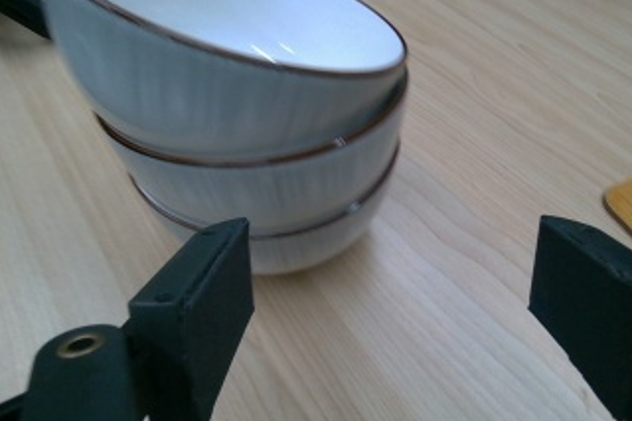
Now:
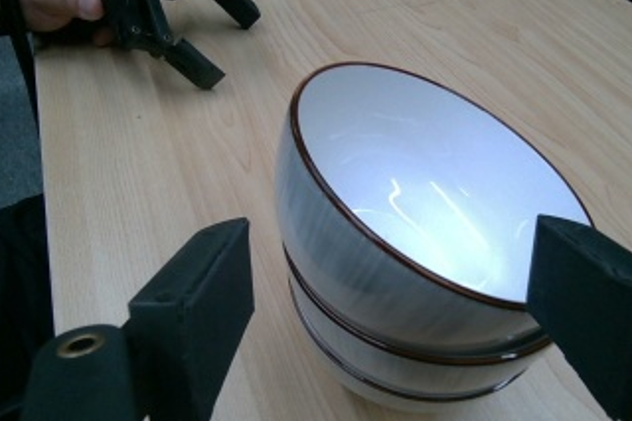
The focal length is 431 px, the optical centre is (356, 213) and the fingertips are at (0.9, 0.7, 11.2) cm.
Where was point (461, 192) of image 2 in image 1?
[283, 48]
